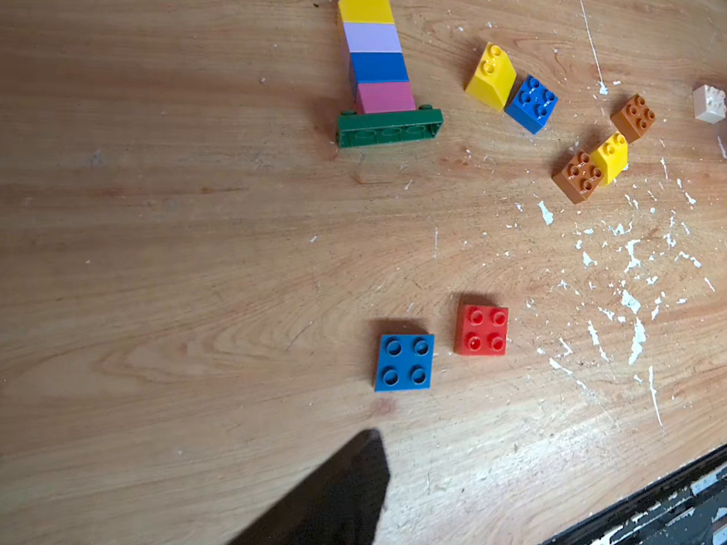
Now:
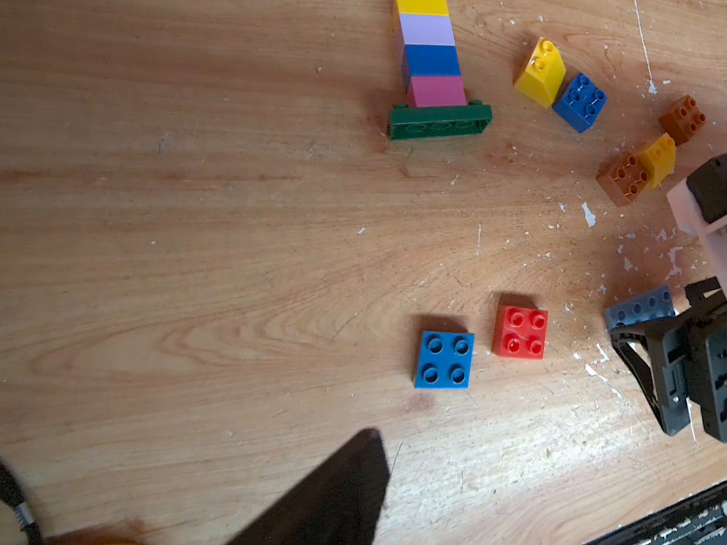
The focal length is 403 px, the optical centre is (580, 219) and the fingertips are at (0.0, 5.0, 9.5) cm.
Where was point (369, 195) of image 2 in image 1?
[320, 203]
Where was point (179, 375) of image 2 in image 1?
[122, 396]
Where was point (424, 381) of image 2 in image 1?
[384, 383]
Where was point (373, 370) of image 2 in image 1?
[332, 378]
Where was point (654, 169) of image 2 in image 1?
[608, 167]
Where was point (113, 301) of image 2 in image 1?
[45, 324]
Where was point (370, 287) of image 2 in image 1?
[325, 294]
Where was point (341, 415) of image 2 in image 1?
[299, 425]
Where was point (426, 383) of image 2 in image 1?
[386, 385]
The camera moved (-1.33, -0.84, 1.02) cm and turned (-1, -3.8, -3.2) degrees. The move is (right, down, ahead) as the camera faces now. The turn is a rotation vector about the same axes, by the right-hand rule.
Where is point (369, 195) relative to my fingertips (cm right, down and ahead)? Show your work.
Match in image 1: (320, 203)
Lens distortion: small
Corrected for the turn = (320, 203) rotated by (1, 3.8, 3.2) degrees = (357, 183)
Parallax in x = 357 - 369 = -12 px
Pixels from centre = 357 - 580 = -223 px
Depth = (focal length · move right - pixels from centre · move ahead) / parallax = (403 · (-1.33) - (-223) · 1.02) / (-12) = (-535.99 - (-227.46)) / (-12) = -308.53 / (-12) = 25.7 cm
Right of the camera = (x - centre x) · depth / focal length = (369 - 580) · 25.7 / 403 = -13.5 cm
Down from the camera = (y - centre y) · depth / focal length = (195 - 219) · 25.7 / 403 = -1.5 cm
Offset = (right, down, depth) - fingertips = (-13.5, -1.5, 25.7) - (0.0, 5.0, 9.5) = (-13.5, -6.5, 16.2) cm
Would the fingertips close on that exact spot? no
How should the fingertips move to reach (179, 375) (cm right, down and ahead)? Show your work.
Match in image 1: (122, 396)
Lens distortion: small
Corrected for the turn = (122, 396) rotated by (1, 3.8, 3.2) degrees = (174, 353)
Parallax in y = 353 - 375 = -22 px
Pixels from centre = 353 - 219 = 134 px
Depth = (focal length · move down - pixels from centre · move ahead) / parallax = (403 · (-0.84) - 134 · 1.02) / (-22) = (-338.52 - 136.68) / (-22) = -475.2 / (-22) = 21.6 cm
Right of the camera ≈ -21.6 cm
Down from the camera ≈ 7.9 cm
Offset = (right, down, depth) - fingertips = (-21.6, 7.9, 21.6) - (0.0, 5.0, 9.5) = (-21.6, 2.9, 12.1) cm
Would the fingertips close on that exact spot? no
